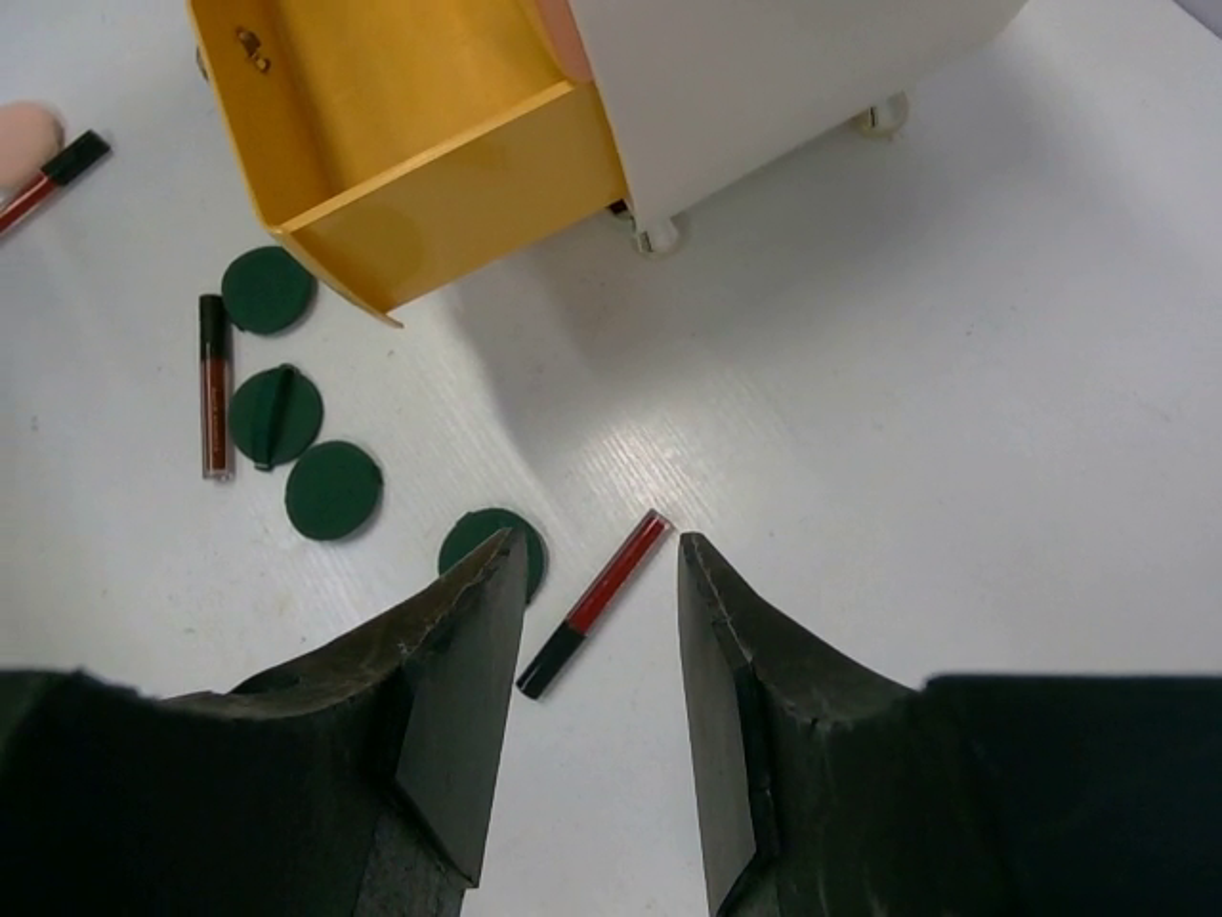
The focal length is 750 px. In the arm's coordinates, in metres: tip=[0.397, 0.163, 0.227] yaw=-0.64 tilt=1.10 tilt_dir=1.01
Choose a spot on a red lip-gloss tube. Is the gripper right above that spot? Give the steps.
Red lip-gloss tube: at (652, 530)
Going straight down, the gripper lands at: (684, 592)
Offset right in the picture ~ -0.015 m
Offset up in the picture ~ 0.028 m
Picture right, in the arm's axes = (cos(yaw), sin(yaw)) = (cos(-0.64), sin(-0.64)) = (0.802, -0.597)
Picture up, in the arm's axes = (-sin(yaw), cos(yaw)) = (0.597, 0.802)
Move = offset right * picture right + offset up * picture up = -0.015 * (0.802, -0.597) + 0.028 * (0.597, 0.802) = (0.005, 0.031) m
Target = tip + move = (0.397, 0.163) + (0.005, 0.031) = (0.402, 0.194) m
Length of the move = sqrt(0.005**2 + 0.031**2) = 0.031 m
Lined up (within 0.02 m)? 0.031 >= 0.02, so no
